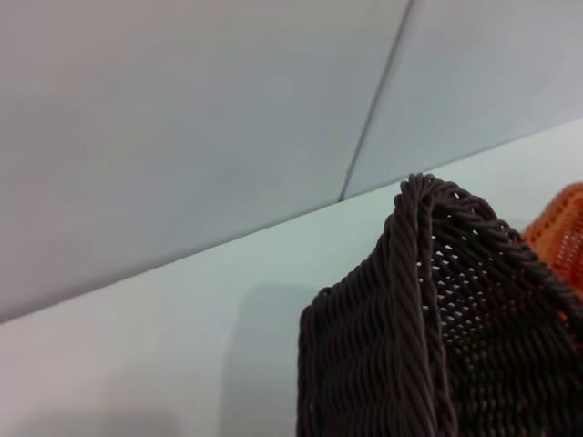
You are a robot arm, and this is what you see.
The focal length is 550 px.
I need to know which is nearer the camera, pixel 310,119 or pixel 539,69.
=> pixel 310,119
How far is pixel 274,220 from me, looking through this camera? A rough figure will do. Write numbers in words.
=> five hundred seventy-five millimetres
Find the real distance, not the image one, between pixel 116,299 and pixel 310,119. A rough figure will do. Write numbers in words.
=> two hundred forty-one millimetres
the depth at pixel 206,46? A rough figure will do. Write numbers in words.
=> three hundred thirty-three millimetres
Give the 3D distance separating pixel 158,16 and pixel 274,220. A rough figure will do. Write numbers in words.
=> two hundred ninety-seven millimetres
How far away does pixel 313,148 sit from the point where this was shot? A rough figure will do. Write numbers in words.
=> four hundred ninety-three millimetres
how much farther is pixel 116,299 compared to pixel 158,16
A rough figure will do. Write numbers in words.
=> two hundred six millimetres
